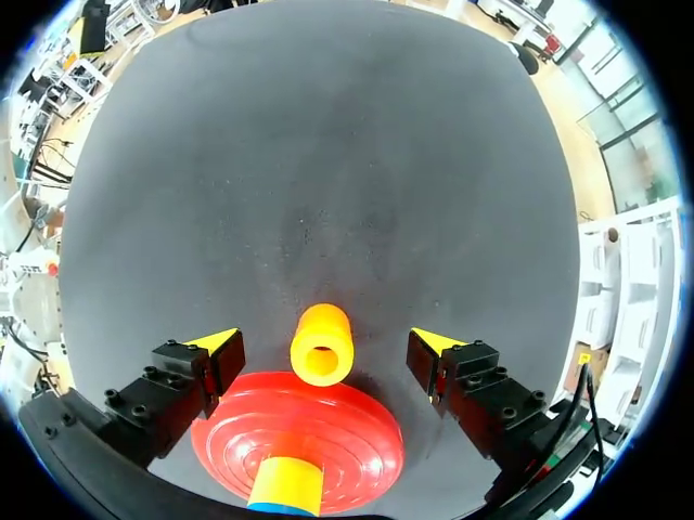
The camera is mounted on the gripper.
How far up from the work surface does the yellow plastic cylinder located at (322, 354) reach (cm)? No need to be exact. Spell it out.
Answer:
five centimetres
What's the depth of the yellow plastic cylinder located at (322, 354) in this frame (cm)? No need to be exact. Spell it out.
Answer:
nine centimetres
